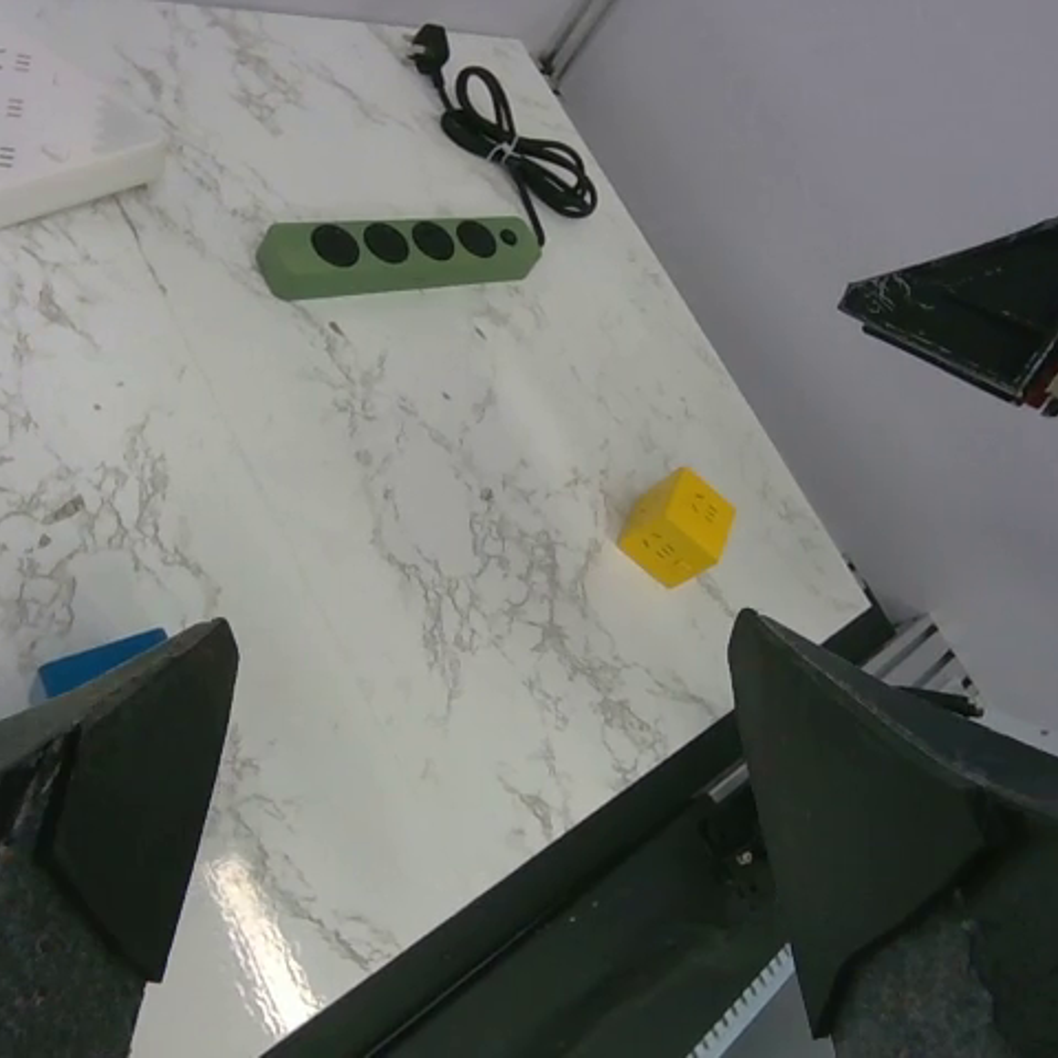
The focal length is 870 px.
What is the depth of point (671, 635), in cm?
66.8
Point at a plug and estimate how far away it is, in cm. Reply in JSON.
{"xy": [428, 54], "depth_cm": 80.1}
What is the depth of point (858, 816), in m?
0.098
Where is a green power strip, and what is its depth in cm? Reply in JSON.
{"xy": [331, 258], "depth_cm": 61.7}
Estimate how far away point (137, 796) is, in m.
0.108
